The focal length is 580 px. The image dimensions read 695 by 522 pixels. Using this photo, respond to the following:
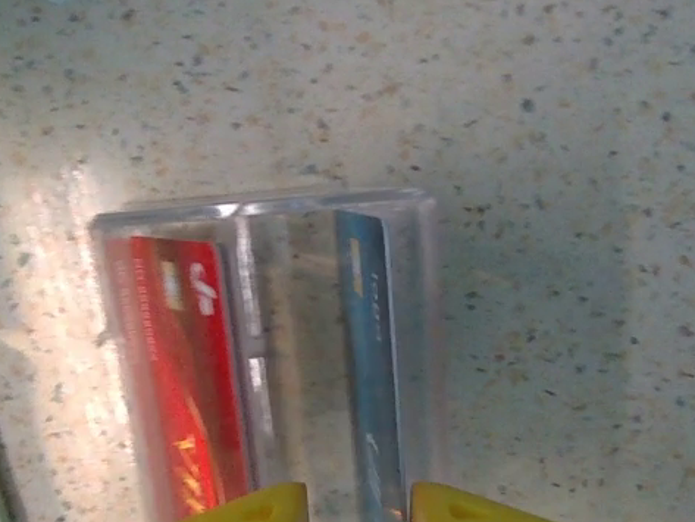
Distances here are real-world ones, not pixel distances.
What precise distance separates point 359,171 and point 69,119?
0.08 m

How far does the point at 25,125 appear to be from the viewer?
0.520 feet

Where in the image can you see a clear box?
[263,209]

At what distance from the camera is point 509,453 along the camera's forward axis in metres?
0.16

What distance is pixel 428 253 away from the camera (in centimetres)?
15.2

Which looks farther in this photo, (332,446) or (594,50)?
(332,446)

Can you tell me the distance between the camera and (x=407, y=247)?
0.15 metres

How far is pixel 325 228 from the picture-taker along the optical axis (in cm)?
15.4

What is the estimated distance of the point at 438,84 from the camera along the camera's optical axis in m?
0.15

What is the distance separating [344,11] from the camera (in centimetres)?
14.6

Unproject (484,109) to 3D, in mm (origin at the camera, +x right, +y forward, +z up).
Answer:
(34, 146, 38)

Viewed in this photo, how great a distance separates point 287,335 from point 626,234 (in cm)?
9.3

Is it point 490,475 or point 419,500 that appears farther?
point 490,475

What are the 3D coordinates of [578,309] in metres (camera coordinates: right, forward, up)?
(0.061, 0.150, -0.013)

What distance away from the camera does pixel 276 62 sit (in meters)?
0.15

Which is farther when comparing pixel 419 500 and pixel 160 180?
pixel 160 180

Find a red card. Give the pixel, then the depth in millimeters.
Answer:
(187, 380), 126 millimeters

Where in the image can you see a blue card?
[368,335]

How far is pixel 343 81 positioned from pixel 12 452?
148mm

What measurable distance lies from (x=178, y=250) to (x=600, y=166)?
0.10 metres
